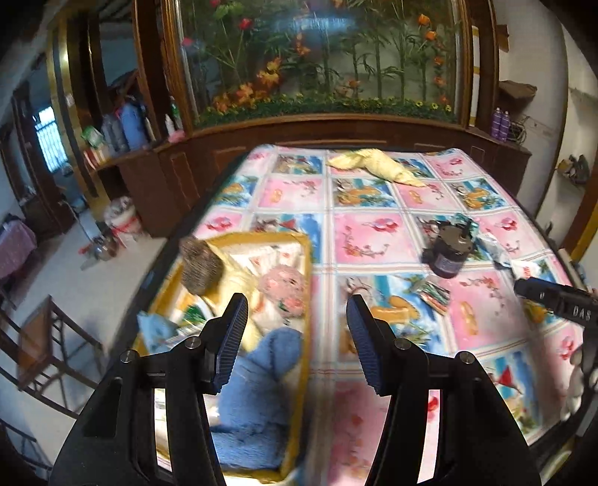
1. Of the two, point 219,165 and point 238,270, which one is farther back?
point 219,165
2. Give the depth of point 414,249 relative to the camera. Answer in centimeters. Just the number.
33.4
3. I need to know which is nearer the camera, point 434,175 or point 424,295.
point 424,295
4. Which is nearest the camera out of point 215,434 and point 297,132?
point 215,434
5. Estimate the true distance between point 434,175 and point 297,132. Answer in centimeters. Just the number.
94.5
